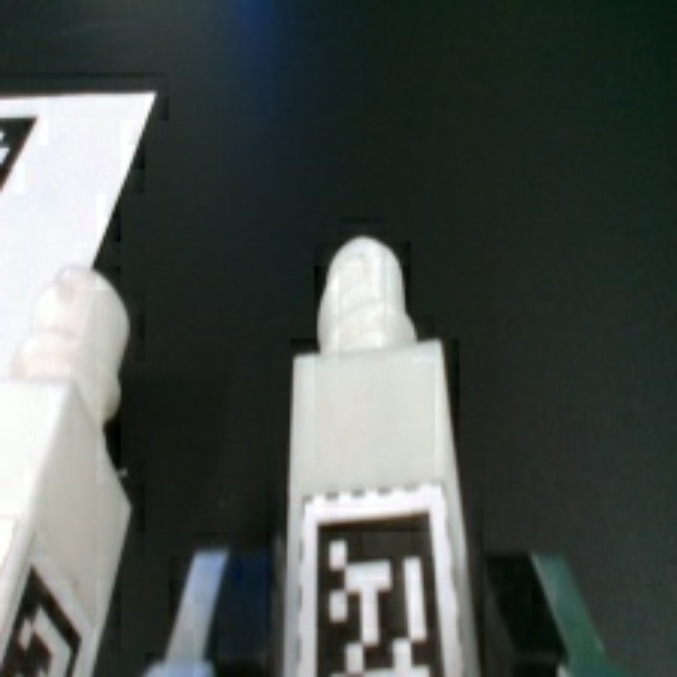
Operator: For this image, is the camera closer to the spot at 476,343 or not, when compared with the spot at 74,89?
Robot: yes
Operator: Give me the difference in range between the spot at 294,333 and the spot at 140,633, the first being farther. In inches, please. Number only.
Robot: 1.3
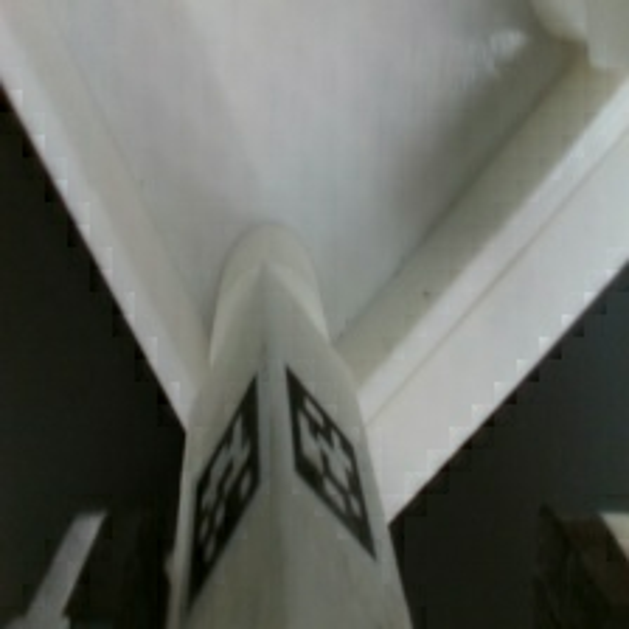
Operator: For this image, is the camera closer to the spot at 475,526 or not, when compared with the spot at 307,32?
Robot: no
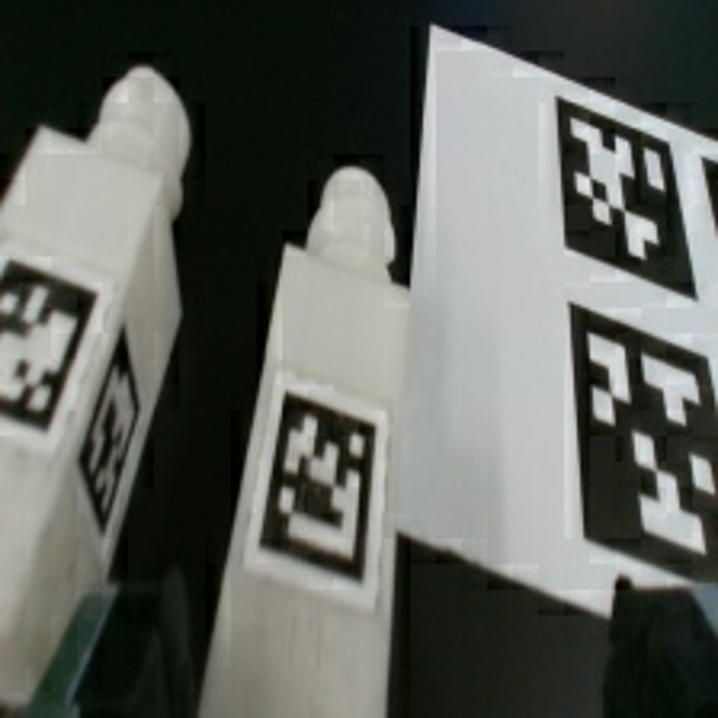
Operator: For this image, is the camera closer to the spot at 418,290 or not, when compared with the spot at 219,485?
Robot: no
